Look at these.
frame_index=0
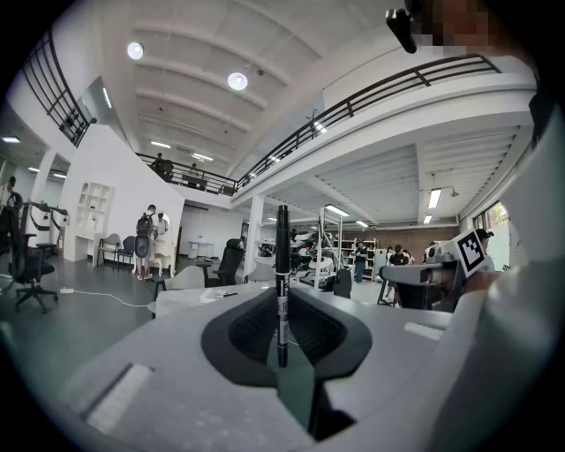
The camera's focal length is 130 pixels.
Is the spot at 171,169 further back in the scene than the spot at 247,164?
no

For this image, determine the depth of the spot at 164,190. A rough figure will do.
approximately 3.0 m

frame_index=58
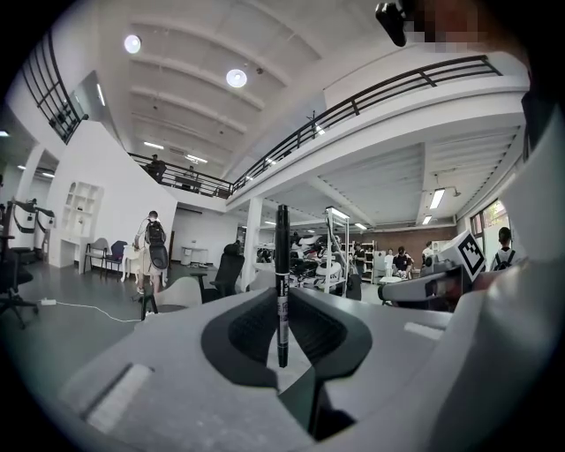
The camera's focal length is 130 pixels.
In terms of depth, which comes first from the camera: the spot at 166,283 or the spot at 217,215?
the spot at 166,283

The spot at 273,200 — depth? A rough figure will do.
approximately 4.5 m

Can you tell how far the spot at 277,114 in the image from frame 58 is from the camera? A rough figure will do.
approximately 3.8 m

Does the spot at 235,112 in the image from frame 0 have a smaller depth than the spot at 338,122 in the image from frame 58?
no

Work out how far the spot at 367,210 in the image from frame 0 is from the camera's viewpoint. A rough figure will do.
approximately 4.7 m

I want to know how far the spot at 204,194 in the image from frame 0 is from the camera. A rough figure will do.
approximately 5.0 m

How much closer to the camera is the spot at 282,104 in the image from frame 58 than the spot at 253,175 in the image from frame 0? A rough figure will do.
1.7 m

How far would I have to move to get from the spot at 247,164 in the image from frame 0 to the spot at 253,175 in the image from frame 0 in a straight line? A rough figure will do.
approximately 2.6 m

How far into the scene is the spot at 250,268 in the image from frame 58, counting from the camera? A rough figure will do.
approximately 3.1 m

